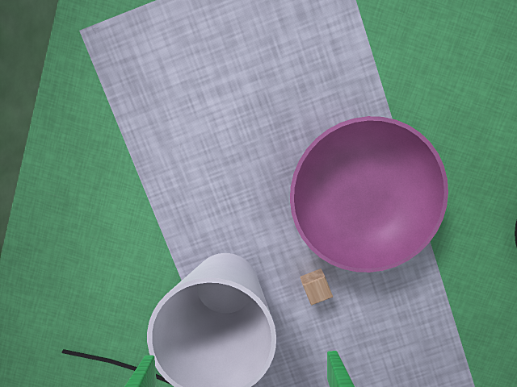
Input: Which of the cup near <213, 327> and the bowl near <368, 194> is closer to the fingertips of the robot arm?
Output: cup
Input: Compute the x-y correction (tool frame, no approach) needed to point the gripper at point <464, 18>. (Unit: centimetres)
Output: 16 right; 19 up
Input: How big is the sideways gap from the hand to point <177, 16>, and which way, in centimetres?
Output: 6 left
Input: The distance from the gripper fingertips to the cube near <316, 286> is what, in centimetres?
Output: 14
Input: Give the two-axis move, ignoring depth, that centers the gripper on point <196, 69>. (Unit: centimetres)
Output: 4 left; 15 up
Input: Looking at this wrist-camera photo, should the end effector go up or down to be pointed right at point <177, 16>?
Output: up
